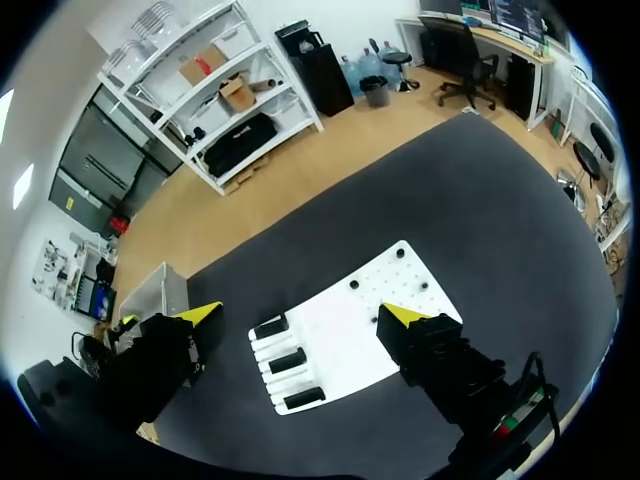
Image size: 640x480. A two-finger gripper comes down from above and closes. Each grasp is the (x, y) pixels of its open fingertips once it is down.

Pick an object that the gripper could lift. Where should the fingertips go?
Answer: [[286, 349], [298, 374]]

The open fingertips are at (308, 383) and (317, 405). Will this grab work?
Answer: Yes

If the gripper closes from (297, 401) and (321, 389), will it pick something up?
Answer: No

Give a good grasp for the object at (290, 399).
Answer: [[303, 383], [314, 408]]

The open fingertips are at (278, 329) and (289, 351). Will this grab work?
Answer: No

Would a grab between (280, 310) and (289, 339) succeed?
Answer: Yes

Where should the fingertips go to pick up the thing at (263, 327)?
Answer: [[272, 317], [280, 340]]

